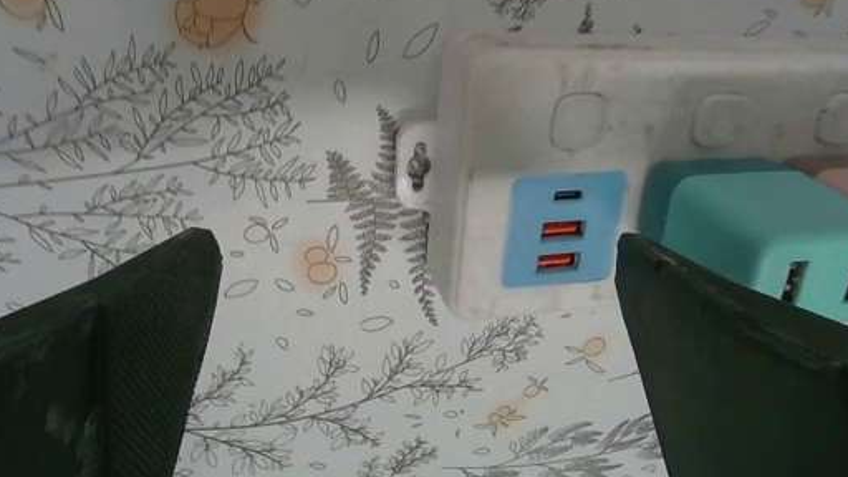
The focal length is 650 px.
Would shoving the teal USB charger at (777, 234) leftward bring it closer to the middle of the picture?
Yes.
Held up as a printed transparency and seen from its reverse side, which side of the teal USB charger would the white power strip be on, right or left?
Right.
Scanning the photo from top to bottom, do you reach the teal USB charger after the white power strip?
Yes.
